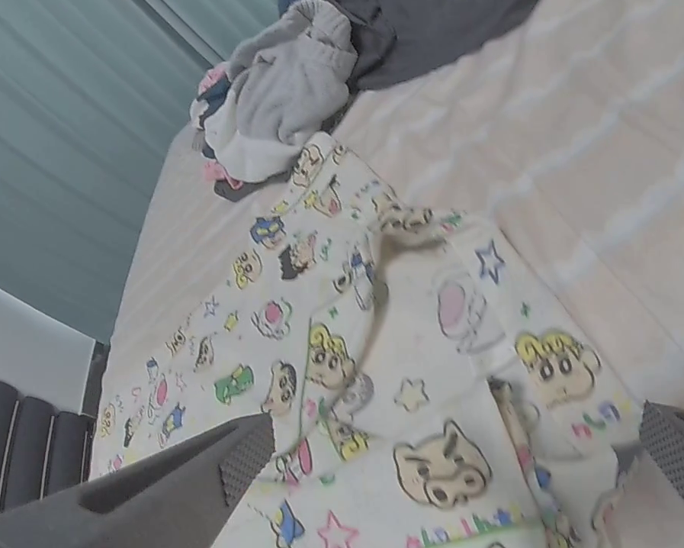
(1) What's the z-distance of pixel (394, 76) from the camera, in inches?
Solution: 17.8 inches
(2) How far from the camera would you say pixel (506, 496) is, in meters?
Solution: 0.154 meters
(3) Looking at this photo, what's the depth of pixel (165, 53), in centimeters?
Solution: 137.7 centimeters
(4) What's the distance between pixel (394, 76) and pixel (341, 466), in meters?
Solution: 0.425 meters
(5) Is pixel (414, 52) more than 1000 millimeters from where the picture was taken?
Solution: no
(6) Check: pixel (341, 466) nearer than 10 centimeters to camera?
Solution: no
